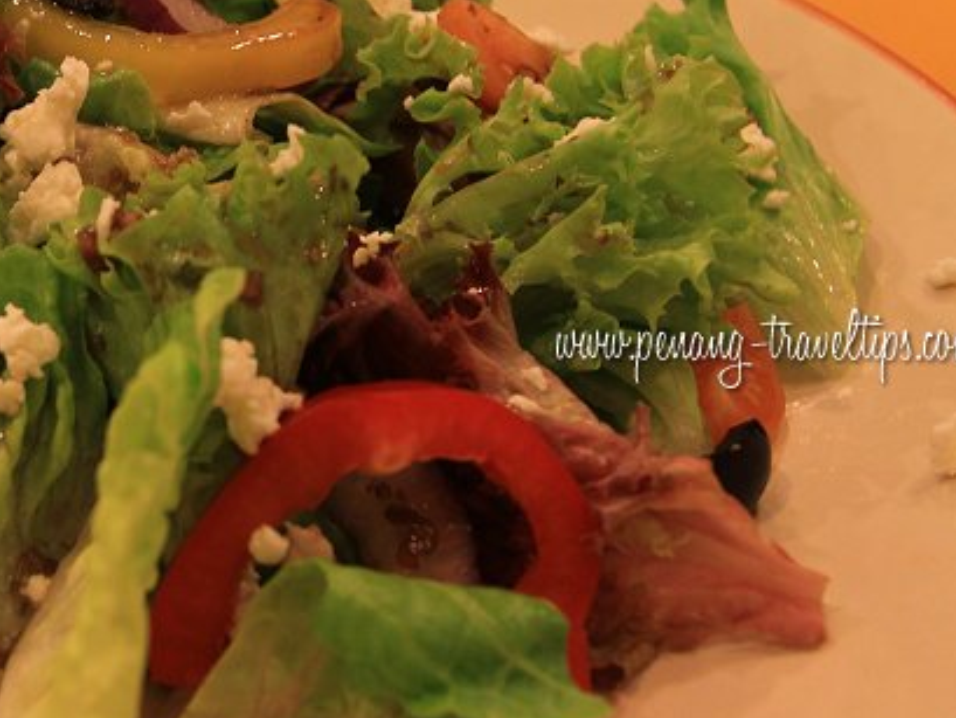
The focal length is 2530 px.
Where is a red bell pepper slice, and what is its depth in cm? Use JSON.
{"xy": [384, 452], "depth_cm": 34.9}
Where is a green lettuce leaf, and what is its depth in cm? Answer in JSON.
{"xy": [89, 620], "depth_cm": 31.9}
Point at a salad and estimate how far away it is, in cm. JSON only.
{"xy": [87, 340], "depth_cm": 38.1}
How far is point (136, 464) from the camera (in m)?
0.321
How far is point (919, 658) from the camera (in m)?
0.343
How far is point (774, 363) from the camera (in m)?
0.407
